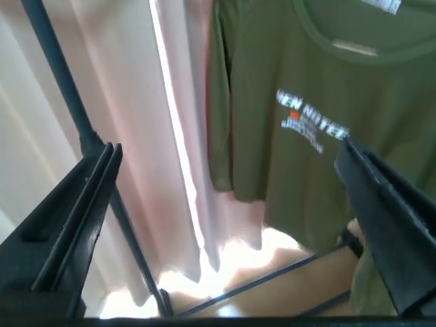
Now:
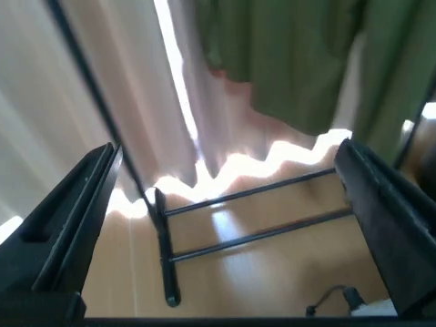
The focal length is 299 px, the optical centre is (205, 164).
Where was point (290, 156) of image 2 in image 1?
[283, 242]
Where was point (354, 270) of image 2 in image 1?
out of view
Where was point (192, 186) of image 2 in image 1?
[197, 281]
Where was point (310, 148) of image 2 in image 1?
hidden
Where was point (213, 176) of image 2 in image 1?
[216, 270]
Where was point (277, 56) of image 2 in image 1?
[289, 202]
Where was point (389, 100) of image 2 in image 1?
hidden
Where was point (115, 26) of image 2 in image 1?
[138, 169]
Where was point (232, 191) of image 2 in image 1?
[234, 285]
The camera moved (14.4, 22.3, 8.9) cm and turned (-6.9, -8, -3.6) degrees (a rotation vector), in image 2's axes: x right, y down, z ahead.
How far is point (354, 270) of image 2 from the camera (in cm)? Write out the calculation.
Match in image 1: out of view, so can't triangulate
Estimated depth ≈ 77.8 cm
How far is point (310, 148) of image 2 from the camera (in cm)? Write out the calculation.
Match in image 1: hidden, so can't triangulate
Estimated depth ≈ 103.3 cm
